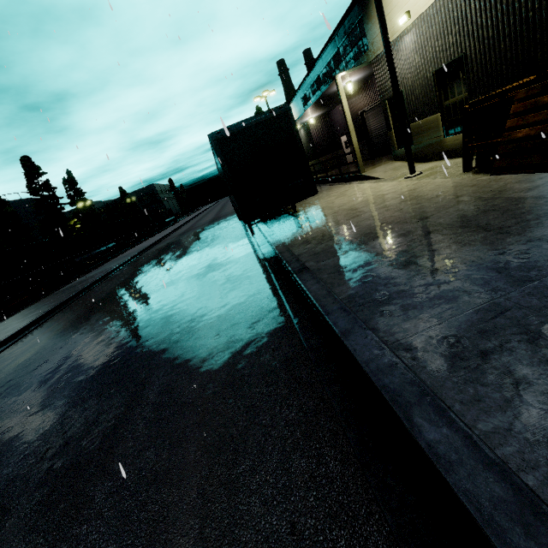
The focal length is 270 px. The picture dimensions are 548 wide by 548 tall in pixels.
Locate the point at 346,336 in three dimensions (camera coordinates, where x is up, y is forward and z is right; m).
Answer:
(-0.70, 3.08, 0.81)

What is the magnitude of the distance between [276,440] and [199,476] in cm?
77

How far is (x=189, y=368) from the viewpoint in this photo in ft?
14.0

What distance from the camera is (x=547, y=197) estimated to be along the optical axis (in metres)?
4.39

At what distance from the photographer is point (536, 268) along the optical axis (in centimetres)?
295

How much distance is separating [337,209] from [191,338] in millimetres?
6907

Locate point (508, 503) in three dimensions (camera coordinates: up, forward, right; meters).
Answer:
(-1.16, 1.39, 1.18)

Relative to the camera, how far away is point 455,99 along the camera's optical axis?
10.4 metres

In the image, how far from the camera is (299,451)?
2365 mm

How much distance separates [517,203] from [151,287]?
11.1 m

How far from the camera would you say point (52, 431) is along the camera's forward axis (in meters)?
4.10

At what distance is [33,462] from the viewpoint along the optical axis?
3602mm

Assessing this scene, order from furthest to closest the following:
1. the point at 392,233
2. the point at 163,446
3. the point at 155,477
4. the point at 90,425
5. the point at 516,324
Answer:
the point at 392,233
the point at 90,425
the point at 163,446
the point at 155,477
the point at 516,324

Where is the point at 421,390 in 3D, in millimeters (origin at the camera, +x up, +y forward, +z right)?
(-902, 2131, 1149)

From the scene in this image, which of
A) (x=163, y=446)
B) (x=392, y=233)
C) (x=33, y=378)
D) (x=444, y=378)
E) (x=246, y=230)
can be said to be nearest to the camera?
(x=444, y=378)

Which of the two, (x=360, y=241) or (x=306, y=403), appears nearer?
(x=306, y=403)

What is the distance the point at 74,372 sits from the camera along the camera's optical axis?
591cm

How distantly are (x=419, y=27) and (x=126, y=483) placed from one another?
51.1 feet

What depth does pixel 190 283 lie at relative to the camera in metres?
9.09

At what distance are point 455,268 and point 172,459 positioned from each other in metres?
3.98

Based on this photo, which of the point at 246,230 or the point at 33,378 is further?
the point at 246,230

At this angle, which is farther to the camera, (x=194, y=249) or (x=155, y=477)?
(x=194, y=249)

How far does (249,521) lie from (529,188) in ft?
21.6
